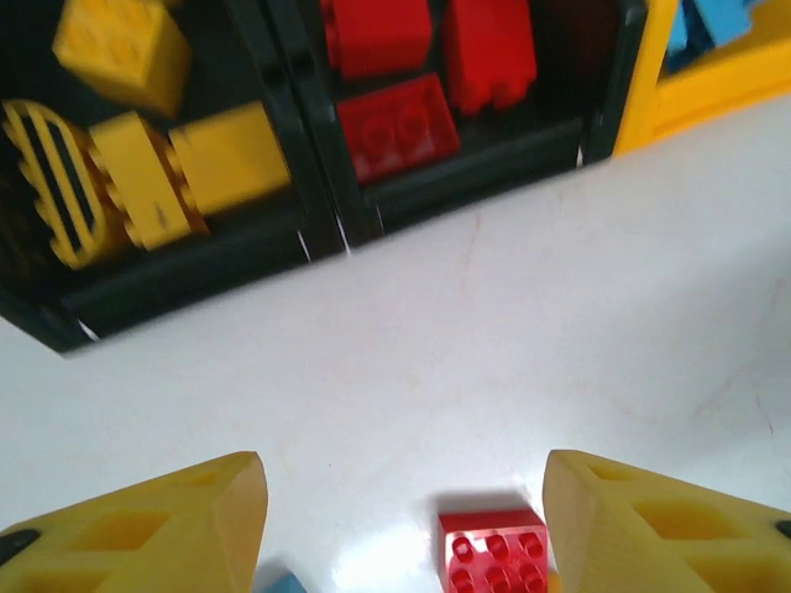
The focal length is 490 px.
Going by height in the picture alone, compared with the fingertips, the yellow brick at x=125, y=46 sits higher.
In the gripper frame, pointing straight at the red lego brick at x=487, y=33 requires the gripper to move up.
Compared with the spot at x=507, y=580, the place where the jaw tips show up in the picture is higher.
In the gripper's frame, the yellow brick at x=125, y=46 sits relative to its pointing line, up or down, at 8 centimeters up.
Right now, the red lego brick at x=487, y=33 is 18 centimeters from the gripper tips.
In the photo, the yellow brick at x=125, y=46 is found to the left of the gripper.
